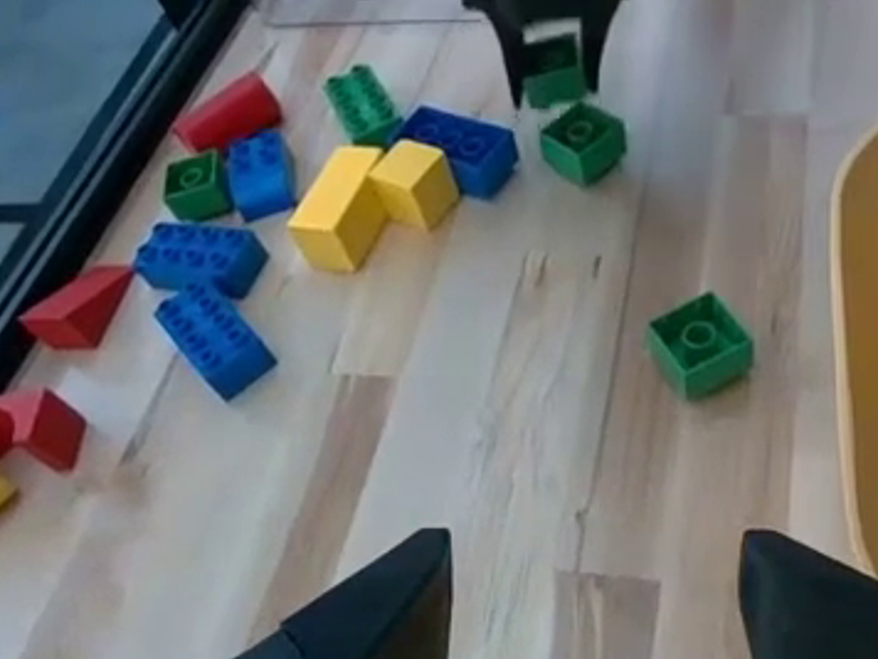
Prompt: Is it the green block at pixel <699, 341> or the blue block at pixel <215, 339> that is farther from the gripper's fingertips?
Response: the blue block

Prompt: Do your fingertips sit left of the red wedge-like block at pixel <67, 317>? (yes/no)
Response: no

